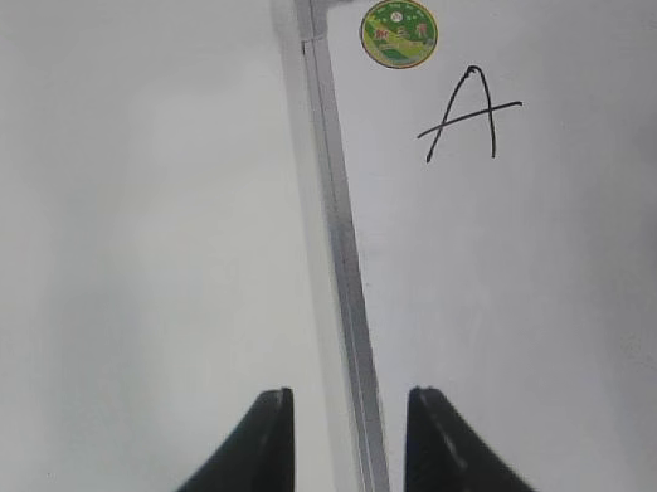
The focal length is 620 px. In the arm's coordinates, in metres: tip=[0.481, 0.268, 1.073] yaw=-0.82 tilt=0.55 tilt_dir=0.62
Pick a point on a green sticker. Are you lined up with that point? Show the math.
Green sticker: pixel (398, 28)
Where the gripper would land: (311, 407)
Gap right in the picture ≈ 0.059 m
Gap up in the picture ≈ 0.271 m
Picture right, in the arm's axes = (cos(yaw), sin(yaw)) = (cos(-0.82), sin(-0.82)) = (0.682, -0.731)
Picture up, in the arm's axes = (-sin(yaw), cos(yaw)) = (0.731, 0.682)
Move = gap right × picture right + gap up × picture up = 0.059 × (0.682, -0.731) + 0.271 × (0.731, 0.682) = (0.238, 0.142) m
Goal = tip + move = (0.481, 0.268) + (0.238, 0.142) = (0.719, 0.410) m
Length of the move = √(0.238² + 0.142²) = 0.277 m
Lined up (within 0.02 m)? 0.277 ≥ 0.02, so no
